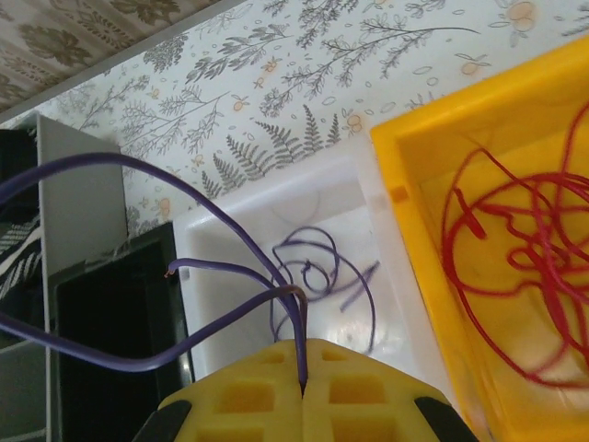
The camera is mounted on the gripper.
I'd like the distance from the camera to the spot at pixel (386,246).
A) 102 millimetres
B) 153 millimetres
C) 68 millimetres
B) 153 millimetres
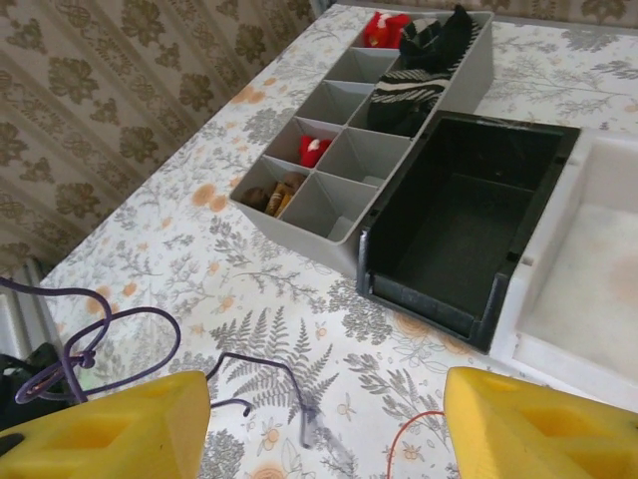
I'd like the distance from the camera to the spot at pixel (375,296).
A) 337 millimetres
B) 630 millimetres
A) 337 millimetres
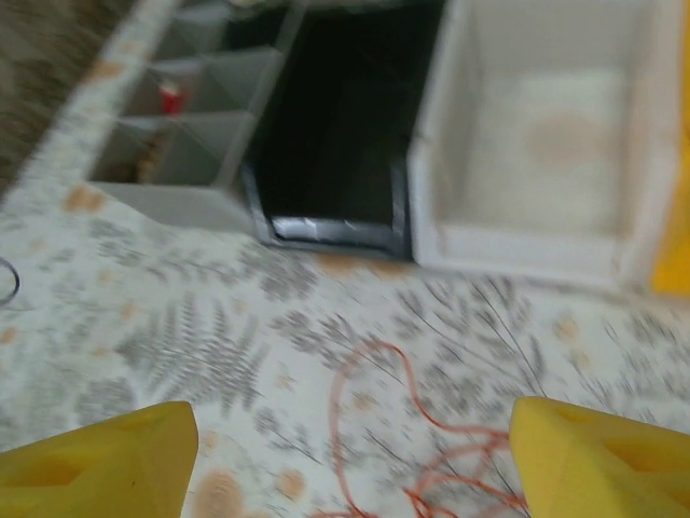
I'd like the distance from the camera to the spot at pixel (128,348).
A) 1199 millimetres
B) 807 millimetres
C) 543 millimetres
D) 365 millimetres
D) 365 millimetres
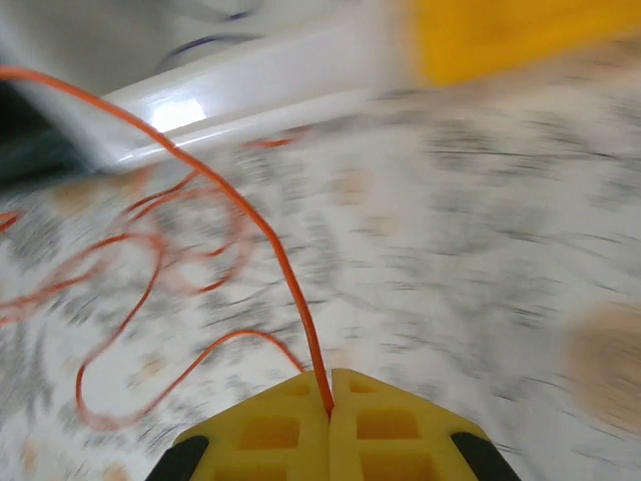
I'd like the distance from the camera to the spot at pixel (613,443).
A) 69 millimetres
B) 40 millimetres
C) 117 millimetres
C) 117 millimetres
